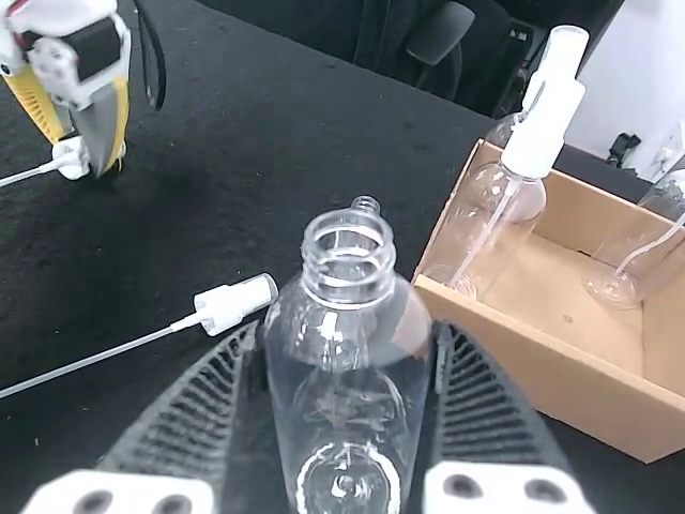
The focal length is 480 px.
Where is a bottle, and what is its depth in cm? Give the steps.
Location: (348, 326)
Edge pixels: (267, 357), (428, 354)
Size in pixels = sqrt((428 - 267)^2 + (357 - 354)^2) = 161 px
Real size: about 3.9 cm
Depth = focal length * real size / size in pixels = 480 * 3.9 / 161 = 11.6 cm
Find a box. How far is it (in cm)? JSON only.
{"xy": [595, 366], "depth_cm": 23.5}
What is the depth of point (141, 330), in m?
0.268
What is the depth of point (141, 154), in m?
0.355
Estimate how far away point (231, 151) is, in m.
0.373
